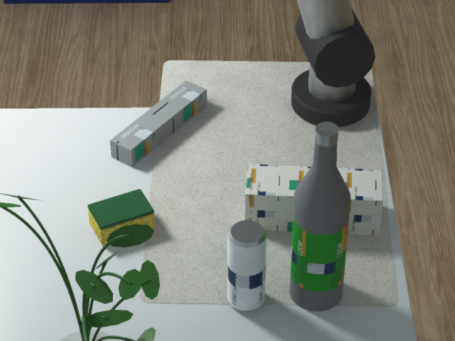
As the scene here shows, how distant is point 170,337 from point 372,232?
14.13 inches

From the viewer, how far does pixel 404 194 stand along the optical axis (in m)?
3.037

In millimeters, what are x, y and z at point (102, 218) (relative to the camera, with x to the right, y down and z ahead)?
(-185, 71, 1850)

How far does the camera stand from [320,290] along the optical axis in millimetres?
1733

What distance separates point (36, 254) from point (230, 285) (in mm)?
310

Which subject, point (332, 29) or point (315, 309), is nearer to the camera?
point (315, 309)

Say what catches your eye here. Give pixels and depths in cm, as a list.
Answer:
- can [246, 265]: 169.6 cm
- sponge [119, 213]: 185.9 cm

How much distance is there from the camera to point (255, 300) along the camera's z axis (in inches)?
68.73

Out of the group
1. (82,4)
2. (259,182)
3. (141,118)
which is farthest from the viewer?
(82,4)

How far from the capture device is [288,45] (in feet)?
11.530

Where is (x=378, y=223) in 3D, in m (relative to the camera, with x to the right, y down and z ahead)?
(0.226, 0.079, 1.860)

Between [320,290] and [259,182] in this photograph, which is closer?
[320,290]

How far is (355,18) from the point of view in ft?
6.655

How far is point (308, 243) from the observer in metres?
1.679

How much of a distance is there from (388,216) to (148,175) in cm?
38.4

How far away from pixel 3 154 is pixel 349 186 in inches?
22.59

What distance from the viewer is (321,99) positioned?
6.799 ft

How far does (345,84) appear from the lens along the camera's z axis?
79.91 inches
